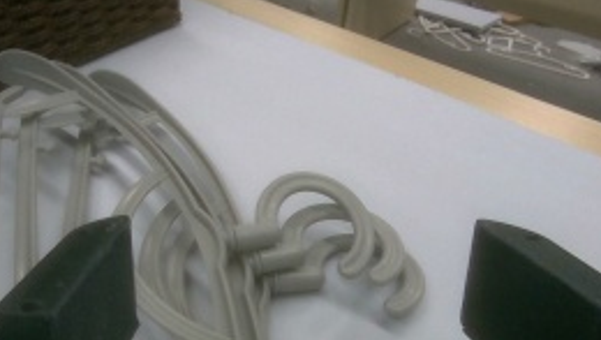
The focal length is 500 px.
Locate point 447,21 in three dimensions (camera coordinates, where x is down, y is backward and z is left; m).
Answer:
(-0.621, -2.256, -0.615)

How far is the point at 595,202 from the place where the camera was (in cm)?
34.3

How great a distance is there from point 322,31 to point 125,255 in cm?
49.8

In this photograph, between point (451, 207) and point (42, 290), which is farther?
point (451, 207)

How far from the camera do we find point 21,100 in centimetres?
35.4

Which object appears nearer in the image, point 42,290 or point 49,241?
point 42,290

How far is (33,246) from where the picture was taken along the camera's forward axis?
10.18 inches

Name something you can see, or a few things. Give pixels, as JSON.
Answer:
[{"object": "hangers", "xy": [227, 248]}]

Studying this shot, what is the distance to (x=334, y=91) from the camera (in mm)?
426

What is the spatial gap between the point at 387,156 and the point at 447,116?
0.079 metres

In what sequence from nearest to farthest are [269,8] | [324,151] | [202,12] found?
1. [324,151]
2. [202,12]
3. [269,8]

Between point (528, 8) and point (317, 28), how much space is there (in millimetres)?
1163

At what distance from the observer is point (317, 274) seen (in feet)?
0.841

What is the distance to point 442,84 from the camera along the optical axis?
48.8cm

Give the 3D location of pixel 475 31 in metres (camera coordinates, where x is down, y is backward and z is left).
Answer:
(-0.569, -2.212, -0.716)

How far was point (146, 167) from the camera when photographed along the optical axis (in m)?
0.325

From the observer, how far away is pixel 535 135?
403mm

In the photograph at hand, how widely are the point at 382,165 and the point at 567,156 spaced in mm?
140
